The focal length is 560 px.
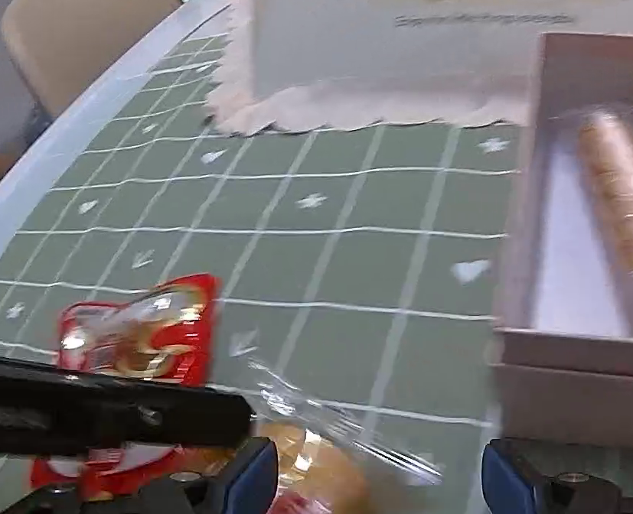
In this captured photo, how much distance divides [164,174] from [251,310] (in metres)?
0.171

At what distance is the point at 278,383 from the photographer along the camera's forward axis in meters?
0.251

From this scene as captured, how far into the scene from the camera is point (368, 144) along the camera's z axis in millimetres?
356

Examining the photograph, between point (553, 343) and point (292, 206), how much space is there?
207mm

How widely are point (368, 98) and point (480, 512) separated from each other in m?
0.285

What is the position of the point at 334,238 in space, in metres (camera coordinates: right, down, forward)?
(0.010, -0.010, 0.305)

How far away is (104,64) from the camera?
994mm

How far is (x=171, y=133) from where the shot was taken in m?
0.453

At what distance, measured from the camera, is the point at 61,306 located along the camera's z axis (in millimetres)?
341

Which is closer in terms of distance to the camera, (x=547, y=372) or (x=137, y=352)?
(x=547, y=372)

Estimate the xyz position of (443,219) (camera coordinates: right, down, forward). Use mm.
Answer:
(65, -20, 290)

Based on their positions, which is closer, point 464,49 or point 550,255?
point 550,255

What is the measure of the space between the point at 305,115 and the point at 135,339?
0.679 feet

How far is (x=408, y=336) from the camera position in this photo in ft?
0.808

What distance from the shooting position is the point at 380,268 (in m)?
0.279

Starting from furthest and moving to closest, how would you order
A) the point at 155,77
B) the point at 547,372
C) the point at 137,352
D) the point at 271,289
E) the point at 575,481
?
1. the point at 155,77
2. the point at 271,289
3. the point at 137,352
4. the point at 547,372
5. the point at 575,481

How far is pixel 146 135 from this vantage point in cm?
47.1

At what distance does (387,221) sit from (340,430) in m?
0.120

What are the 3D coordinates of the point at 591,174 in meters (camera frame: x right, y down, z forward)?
(0.134, -0.044, 0.257)

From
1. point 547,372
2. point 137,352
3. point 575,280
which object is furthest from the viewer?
point 137,352

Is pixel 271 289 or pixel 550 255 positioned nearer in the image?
pixel 550 255

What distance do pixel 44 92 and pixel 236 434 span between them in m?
0.937

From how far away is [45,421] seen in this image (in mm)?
119
